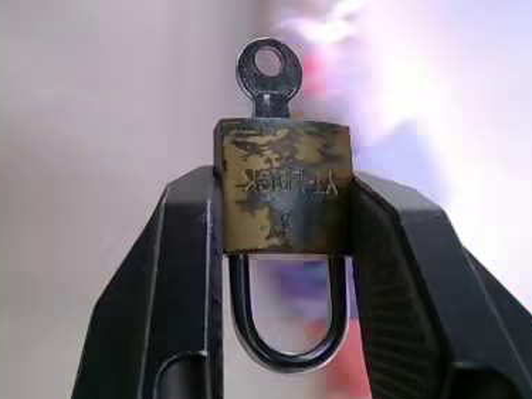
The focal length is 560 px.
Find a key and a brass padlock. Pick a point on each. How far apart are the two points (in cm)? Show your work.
Key: at (268, 80), depth ≈ 11.6 cm
Brass padlock: at (287, 189), depth ≈ 9.5 cm
Offset in the image plane ≈ 2.1 cm
Depth offset = 11.6 - 9.5 = 2.1 cm
Total distance = √(offset in the image plane² + depth offset²) = √(2.1² + 2.1²) = 3.0 cm
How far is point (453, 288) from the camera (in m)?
0.063
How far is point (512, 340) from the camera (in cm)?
6.0
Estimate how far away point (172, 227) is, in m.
0.077
